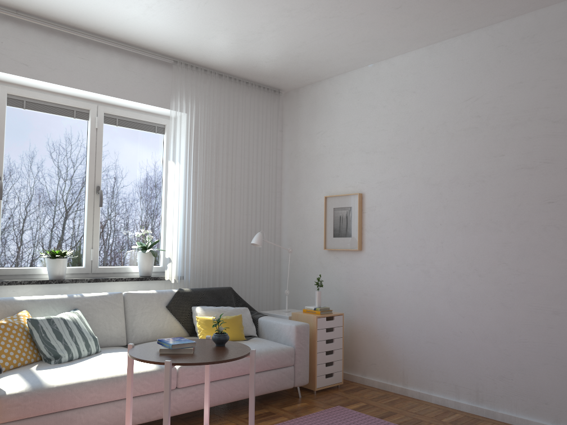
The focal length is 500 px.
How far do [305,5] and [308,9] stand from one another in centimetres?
7

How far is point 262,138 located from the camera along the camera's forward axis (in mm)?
5158

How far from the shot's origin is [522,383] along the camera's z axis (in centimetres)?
344

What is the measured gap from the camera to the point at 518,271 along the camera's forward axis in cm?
352

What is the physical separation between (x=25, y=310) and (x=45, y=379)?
28.9 inches

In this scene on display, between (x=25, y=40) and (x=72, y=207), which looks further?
(x=72, y=207)

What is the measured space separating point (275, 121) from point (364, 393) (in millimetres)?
2840

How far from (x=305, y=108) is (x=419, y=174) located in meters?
1.61

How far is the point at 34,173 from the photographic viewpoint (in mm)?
3990

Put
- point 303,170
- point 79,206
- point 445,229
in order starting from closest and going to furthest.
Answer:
1. point 445,229
2. point 79,206
3. point 303,170

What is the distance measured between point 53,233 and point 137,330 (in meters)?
1.09

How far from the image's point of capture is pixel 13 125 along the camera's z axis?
3.90 m

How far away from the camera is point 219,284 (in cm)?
473

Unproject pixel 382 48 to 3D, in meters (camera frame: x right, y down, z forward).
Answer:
(0.84, -1.39, 4.25)

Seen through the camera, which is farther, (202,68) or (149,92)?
(202,68)

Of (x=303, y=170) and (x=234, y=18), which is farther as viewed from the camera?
(x=303, y=170)

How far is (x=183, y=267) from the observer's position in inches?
176

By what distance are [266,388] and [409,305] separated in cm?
137

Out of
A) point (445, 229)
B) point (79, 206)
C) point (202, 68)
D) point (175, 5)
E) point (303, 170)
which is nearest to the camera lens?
point (175, 5)

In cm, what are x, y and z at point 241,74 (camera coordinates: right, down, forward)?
(-42, -136, 494)

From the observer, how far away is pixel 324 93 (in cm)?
504

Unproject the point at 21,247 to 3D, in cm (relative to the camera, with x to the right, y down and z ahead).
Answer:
(-205, 28, 390)

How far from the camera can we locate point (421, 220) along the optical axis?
412 centimetres
